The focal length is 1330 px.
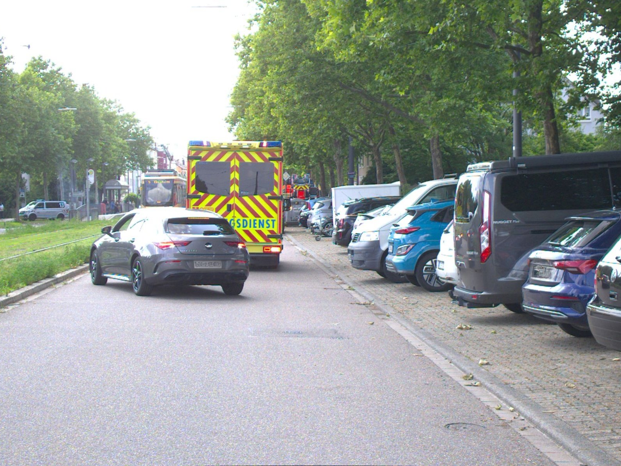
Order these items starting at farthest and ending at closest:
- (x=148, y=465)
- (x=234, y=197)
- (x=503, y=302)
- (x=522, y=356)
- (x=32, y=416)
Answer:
(x=234, y=197) > (x=503, y=302) > (x=522, y=356) > (x=32, y=416) > (x=148, y=465)

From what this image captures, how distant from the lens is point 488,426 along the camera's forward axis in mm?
9384

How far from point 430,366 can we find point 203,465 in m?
5.41

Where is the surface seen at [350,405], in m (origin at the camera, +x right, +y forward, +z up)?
(0.31, 10.34, -1.33)

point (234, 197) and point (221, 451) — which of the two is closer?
point (221, 451)

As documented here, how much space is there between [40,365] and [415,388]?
3.54 metres

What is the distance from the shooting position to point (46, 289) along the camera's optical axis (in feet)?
71.6

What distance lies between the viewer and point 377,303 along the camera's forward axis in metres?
21.0

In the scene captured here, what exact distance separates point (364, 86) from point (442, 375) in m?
50.5

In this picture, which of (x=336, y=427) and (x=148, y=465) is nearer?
(x=148, y=465)

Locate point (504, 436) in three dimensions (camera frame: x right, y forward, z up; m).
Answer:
(1.32, 9.07, -1.38)

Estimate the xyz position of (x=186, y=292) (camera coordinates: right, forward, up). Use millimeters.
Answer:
(-2107, 22586, -1004)

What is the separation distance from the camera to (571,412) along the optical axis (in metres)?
9.76

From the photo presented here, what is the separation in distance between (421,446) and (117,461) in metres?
1.99

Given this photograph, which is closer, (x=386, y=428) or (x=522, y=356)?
(x=386, y=428)

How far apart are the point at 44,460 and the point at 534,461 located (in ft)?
9.81

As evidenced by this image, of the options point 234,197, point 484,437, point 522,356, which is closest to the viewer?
point 484,437

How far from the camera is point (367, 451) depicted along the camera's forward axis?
842 cm

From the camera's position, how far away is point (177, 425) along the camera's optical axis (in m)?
9.34

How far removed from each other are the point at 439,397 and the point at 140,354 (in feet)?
12.3

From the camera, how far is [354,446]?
28.3 ft

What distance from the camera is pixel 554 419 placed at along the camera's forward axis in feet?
31.2

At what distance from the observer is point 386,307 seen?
805 inches
